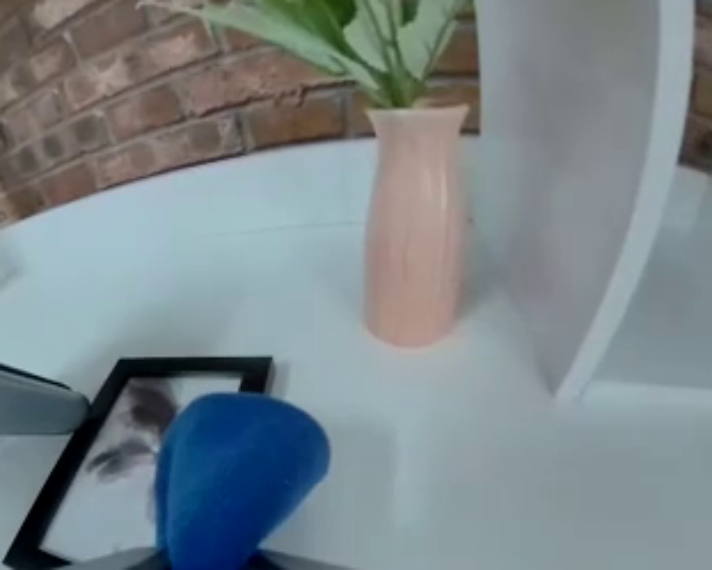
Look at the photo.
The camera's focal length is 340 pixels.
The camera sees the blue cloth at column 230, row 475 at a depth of 9.0 cm.
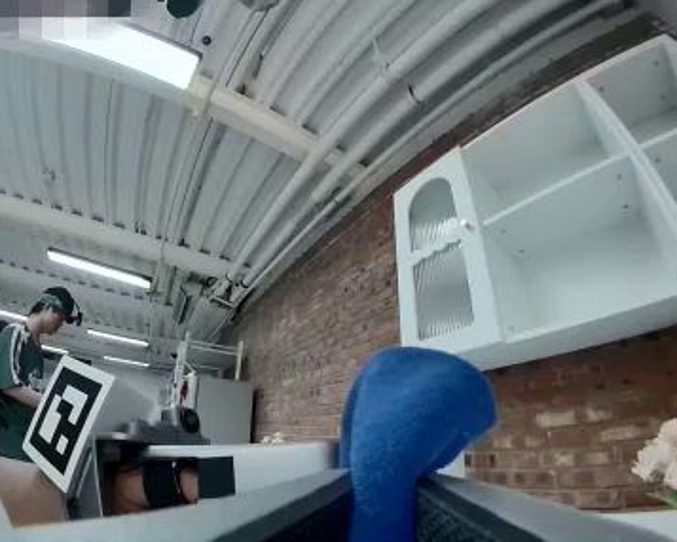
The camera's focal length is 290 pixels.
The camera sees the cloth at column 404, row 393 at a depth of 10.3 cm.
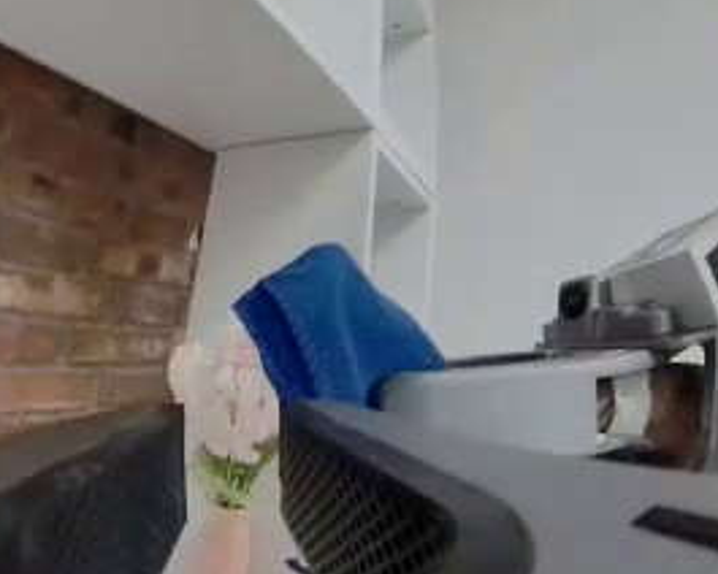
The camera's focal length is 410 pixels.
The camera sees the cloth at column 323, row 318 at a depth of 13.7 cm.
